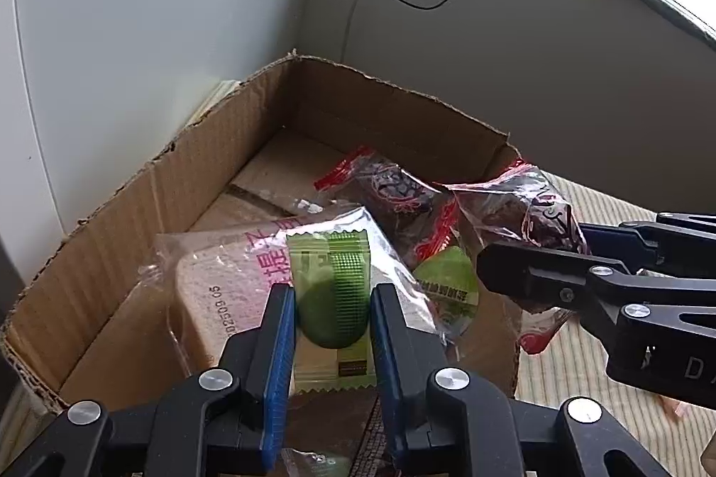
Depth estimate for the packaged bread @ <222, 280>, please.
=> about 16.2cm
